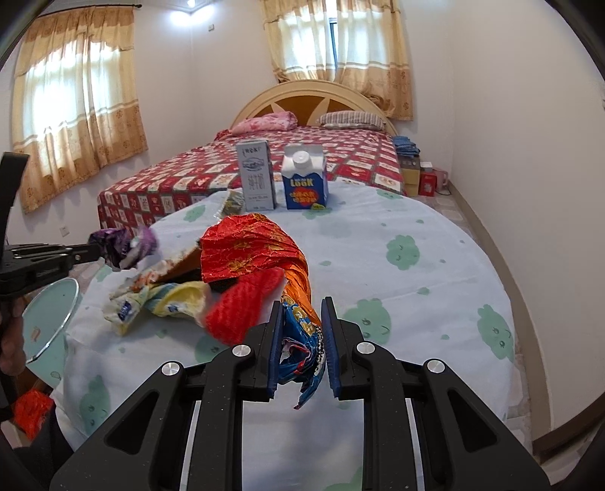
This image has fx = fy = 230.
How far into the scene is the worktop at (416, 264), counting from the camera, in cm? It's roughly 25.2cm from the lens.
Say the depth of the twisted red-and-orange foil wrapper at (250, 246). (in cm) About 15.5cm.
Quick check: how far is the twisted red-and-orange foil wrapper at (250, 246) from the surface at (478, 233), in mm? approx 1812mm
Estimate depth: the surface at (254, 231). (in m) Close to 0.156m.
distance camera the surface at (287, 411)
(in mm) Its depth is about 135mm.
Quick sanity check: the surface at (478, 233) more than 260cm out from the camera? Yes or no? No
